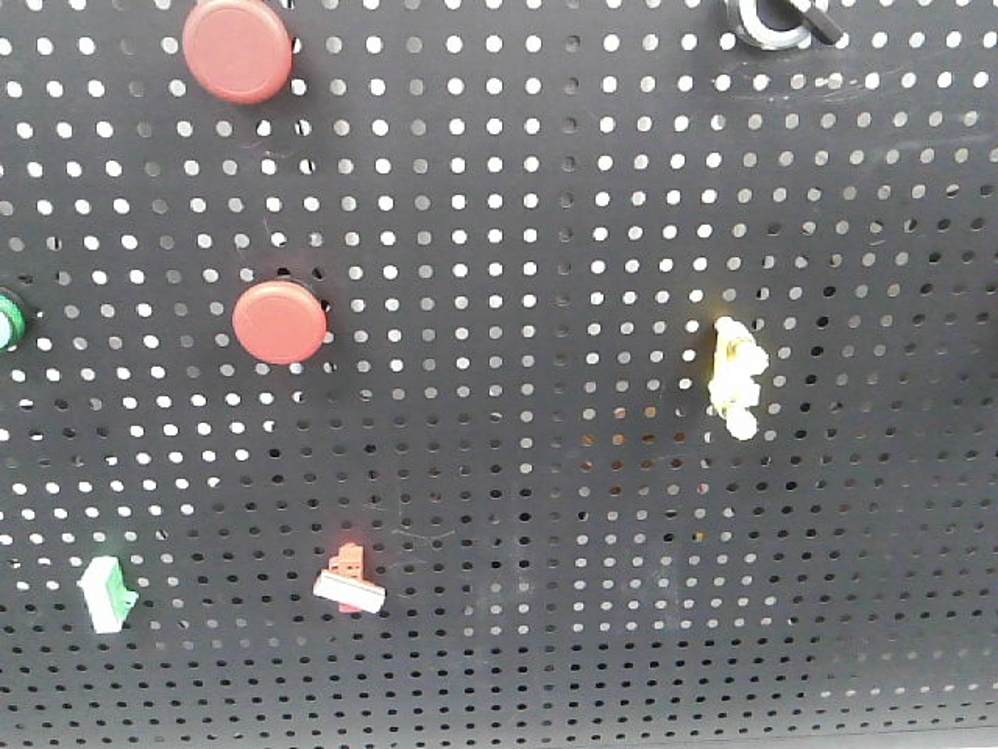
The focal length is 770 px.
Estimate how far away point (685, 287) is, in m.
0.358
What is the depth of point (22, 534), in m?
0.398
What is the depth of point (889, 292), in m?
0.368
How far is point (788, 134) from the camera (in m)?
0.332
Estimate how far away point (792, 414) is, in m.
0.395
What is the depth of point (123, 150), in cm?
31.7
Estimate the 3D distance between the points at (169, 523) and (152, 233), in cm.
15.6
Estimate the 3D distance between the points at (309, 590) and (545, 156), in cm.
26.6
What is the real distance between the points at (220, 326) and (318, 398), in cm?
5.6
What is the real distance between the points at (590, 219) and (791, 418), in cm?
15.4
